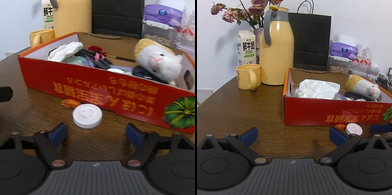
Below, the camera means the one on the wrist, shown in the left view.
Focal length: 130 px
Seen from the camera, of the plush alpaca at (159, 57) and the small orange wrapped candy at (70, 103) the further one is the small orange wrapped candy.
From the image, the width of the white round cap at (87, 116) is estimated at 4.1 cm.
The white round cap at (87, 116) lies at roughly 17.2 cm from the camera.
The photo places the red cardboard box at (113, 89) at a depth of 15.8 cm.
